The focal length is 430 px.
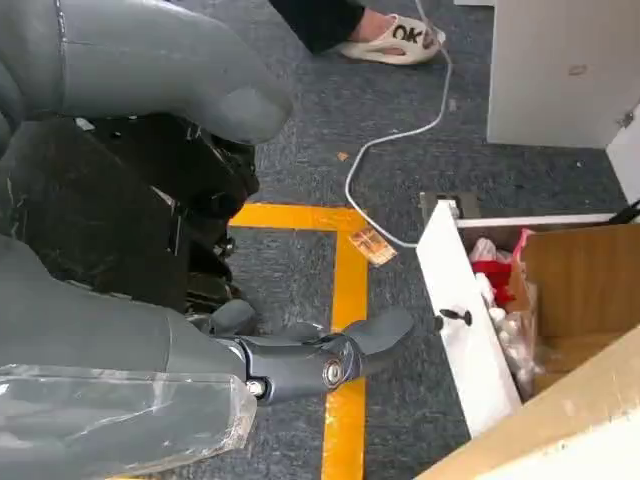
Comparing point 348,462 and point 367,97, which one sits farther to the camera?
point 367,97

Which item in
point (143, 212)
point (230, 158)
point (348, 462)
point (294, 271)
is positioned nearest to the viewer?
point (143, 212)

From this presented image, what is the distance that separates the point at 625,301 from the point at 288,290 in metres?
0.538

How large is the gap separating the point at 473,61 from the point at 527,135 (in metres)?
0.414

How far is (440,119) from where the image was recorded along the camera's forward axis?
1192 mm

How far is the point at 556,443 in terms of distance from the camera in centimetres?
11.6

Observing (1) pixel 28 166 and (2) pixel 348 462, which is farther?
(2) pixel 348 462

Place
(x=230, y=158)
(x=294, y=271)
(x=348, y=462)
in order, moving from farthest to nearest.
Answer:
(x=294, y=271) → (x=348, y=462) → (x=230, y=158)

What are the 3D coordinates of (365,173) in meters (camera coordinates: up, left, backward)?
(0.157, -0.105, -1.031)

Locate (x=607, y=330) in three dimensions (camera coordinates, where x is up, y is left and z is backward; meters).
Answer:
(-0.136, -0.431, -0.667)

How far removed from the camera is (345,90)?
4.052 feet

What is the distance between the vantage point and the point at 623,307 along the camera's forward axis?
666 millimetres

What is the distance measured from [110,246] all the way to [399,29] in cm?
127.3

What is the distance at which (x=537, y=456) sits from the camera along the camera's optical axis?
0.127m

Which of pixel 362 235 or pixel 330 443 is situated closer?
pixel 330 443

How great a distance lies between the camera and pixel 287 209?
937mm

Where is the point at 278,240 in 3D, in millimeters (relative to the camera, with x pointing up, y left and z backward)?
(-1, 86, -885)

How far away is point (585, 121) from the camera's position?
42.81 inches

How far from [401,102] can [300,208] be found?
0.505 meters

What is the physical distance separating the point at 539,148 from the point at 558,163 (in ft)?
0.203

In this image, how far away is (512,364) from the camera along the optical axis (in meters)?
0.641

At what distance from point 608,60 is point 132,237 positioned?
109.0 cm

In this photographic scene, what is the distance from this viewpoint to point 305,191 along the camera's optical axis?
3.203 feet
